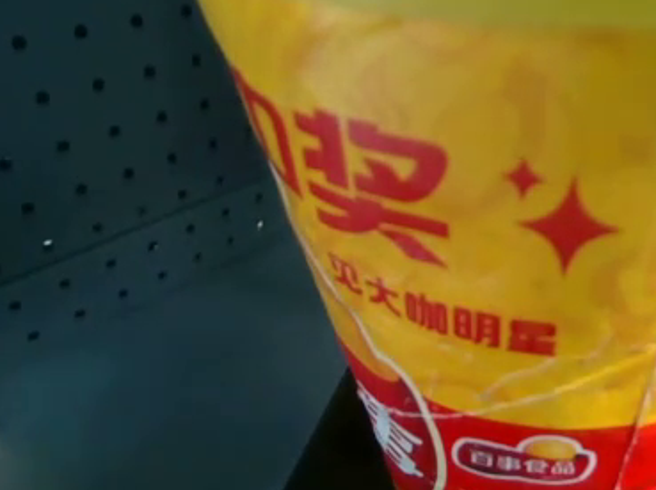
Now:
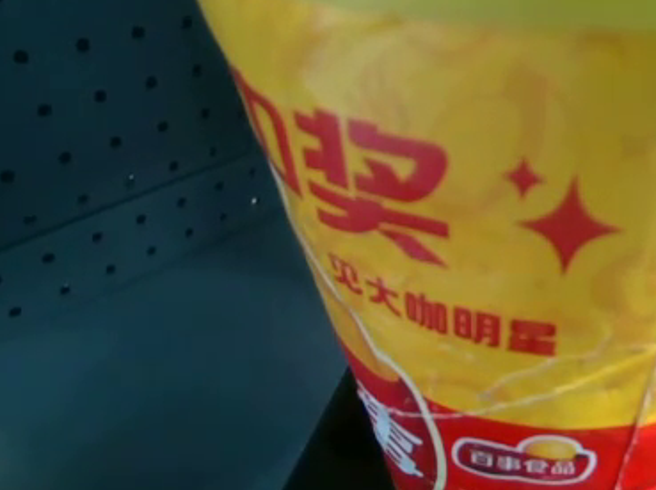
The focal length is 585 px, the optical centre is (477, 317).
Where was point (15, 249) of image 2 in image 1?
[33, 276]
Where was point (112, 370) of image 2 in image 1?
[125, 390]
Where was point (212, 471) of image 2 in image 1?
[219, 486]
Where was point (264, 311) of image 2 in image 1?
[269, 331]
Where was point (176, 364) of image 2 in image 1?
[186, 384]
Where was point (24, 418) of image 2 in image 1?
[41, 436]
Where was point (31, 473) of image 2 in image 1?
[47, 489]
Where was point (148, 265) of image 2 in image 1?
[159, 289]
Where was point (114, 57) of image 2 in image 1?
[127, 95]
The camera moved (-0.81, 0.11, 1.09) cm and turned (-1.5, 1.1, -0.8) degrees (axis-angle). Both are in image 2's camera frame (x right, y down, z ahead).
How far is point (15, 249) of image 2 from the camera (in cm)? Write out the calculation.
Same point in image 1: (33, 276)
Lens distortion: too large to triangulate
Estimated depth ≈ 28.0 cm
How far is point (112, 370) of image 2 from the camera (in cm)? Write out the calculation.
Same point in image 1: (125, 390)
Lens distortion: small
Without the rotation = (125, 390) rotated by (1.5, -1.1, 0.8) degrees = (110, 370)
Disparity in x = 110 − 112 = -2 px, too small to triangulate
Estimated depth ≈ 30.4 cm
